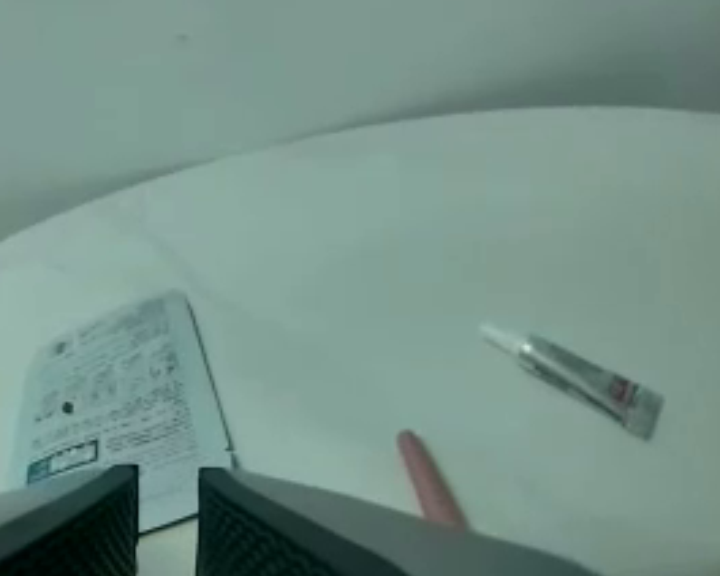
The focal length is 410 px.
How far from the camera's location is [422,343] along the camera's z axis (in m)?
0.19

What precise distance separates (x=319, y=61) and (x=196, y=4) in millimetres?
118

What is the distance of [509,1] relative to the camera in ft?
1.04

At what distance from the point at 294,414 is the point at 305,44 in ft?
1.00

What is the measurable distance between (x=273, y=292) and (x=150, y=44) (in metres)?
0.28

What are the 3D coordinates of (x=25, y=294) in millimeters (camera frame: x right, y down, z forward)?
(-273, 8, 264)

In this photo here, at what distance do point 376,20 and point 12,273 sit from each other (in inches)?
16.25

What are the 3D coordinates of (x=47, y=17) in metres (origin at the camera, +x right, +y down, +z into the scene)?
(-0.273, -0.273, 0.269)

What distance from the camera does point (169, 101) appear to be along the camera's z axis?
0.35 metres

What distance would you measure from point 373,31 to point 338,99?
6.6 centimetres

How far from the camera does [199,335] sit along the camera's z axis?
207mm

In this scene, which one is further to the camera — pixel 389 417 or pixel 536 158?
pixel 536 158

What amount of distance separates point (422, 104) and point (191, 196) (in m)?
0.22

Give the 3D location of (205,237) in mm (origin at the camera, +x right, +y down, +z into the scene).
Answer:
(-109, -37, 282)

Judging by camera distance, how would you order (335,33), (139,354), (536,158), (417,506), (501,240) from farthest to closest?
(335,33)
(536,158)
(501,240)
(139,354)
(417,506)

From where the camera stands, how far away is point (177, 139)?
0.37 meters

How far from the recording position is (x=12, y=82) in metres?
0.30

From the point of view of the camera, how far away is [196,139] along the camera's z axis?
37.6 centimetres

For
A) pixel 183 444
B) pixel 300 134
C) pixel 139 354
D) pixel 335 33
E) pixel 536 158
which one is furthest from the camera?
pixel 300 134

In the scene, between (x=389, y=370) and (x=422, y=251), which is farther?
(x=422, y=251)

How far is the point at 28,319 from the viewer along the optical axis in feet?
0.78

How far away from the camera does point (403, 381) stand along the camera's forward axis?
0.571 ft
